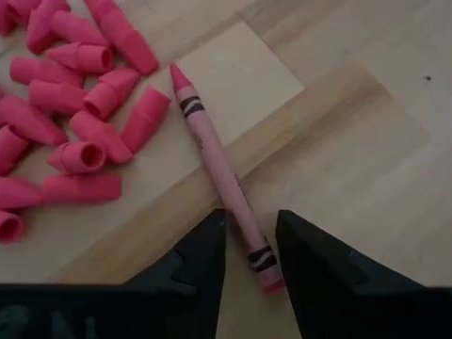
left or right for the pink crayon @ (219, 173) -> Left for the pink crayon @ (219, 173).
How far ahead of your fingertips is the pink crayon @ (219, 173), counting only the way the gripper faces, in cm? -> About 0.7 centimeters.
